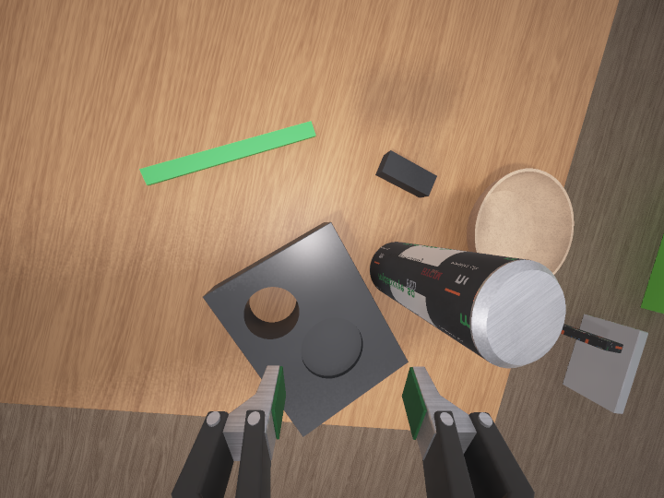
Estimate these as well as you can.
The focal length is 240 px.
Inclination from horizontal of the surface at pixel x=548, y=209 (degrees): 56
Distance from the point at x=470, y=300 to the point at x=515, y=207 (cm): 21.5
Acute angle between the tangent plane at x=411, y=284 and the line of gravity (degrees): 0
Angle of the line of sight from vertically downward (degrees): 13
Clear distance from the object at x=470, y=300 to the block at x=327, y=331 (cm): 1.2
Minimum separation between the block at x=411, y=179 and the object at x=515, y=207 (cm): 4.6
